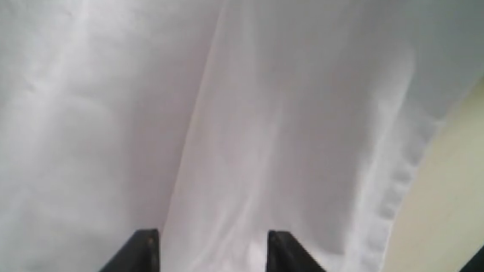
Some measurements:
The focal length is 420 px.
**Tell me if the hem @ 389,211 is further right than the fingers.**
Yep

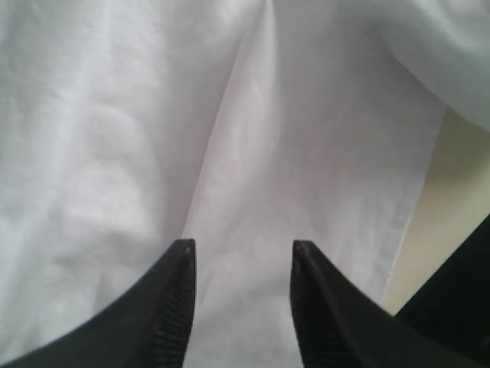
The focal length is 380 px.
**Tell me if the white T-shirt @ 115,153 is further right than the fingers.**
Nope

